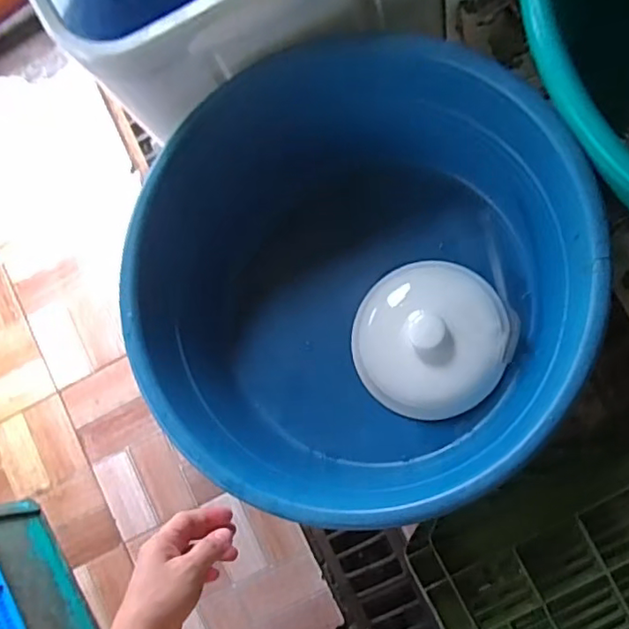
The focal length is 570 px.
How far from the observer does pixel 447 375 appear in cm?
66.8

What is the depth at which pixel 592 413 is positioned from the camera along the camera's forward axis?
0.999 meters

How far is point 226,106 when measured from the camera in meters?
0.684

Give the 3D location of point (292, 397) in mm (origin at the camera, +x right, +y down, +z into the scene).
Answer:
(-23, 115, 748)

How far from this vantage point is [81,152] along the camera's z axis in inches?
58.99

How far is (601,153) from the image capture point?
486 millimetres

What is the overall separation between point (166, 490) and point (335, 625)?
48.5cm

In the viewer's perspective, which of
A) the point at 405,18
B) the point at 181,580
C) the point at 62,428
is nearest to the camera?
the point at 181,580

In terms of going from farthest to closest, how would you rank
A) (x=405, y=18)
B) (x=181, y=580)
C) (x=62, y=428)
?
(x=62, y=428)
(x=405, y=18)
(x=181, y=580)

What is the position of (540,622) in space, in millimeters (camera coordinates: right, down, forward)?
(244, 331, 537)

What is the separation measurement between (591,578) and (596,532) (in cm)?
5.0

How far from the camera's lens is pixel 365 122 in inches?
28.03

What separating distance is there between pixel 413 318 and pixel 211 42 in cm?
34.5

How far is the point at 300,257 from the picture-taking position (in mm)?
770

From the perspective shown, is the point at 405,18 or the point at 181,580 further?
the point at 405,18

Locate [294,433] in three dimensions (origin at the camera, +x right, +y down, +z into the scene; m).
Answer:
(-0.021, 0.158, 0.726)

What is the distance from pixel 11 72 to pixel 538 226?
54.77 inches

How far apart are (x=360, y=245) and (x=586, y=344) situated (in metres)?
0.334

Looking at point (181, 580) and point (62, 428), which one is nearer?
point (181, 580)

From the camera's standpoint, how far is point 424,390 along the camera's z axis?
669 millimetres

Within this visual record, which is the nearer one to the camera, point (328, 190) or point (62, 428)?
point (328, 190)

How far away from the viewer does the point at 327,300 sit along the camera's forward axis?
2.534ft

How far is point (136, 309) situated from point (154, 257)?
0.219ft
